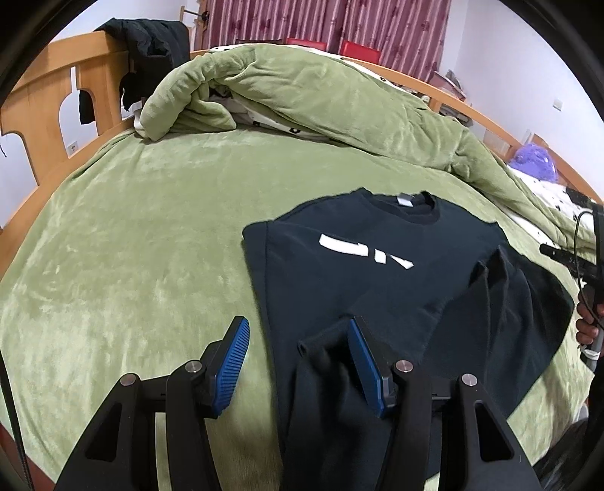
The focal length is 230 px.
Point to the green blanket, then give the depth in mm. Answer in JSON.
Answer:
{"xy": [132, 246], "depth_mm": 245}

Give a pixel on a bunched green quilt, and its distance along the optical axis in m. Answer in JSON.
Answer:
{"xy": [302, 94], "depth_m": 0.467}

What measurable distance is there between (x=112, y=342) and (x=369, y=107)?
718 mm

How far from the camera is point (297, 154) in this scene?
0.456 m

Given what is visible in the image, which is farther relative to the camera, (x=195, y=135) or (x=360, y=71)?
(x=360, y=71)

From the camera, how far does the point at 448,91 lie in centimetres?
129.8

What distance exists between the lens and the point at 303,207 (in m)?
0.319

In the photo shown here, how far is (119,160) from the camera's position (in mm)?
388

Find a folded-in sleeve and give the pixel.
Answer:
(325, 385)

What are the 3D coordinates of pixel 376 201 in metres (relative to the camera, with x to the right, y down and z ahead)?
(0.123, -0.097, 0.347)

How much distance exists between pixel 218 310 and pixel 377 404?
178 mm

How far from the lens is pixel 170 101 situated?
1.251ft

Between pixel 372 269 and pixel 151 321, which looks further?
pixel 372 269

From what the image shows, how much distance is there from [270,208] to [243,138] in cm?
30.0

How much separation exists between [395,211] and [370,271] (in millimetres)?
146

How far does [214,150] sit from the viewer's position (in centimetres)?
43.5

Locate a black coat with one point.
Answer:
(151,42)

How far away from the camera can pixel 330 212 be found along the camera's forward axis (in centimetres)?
31.3

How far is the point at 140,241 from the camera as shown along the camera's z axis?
0.252 metres

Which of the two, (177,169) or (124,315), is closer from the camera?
(124,315)

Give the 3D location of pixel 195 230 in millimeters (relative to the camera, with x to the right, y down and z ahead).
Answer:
(-132, -41, 274)

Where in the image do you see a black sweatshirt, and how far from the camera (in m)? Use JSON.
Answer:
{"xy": [359, 287], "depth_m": 0.231}
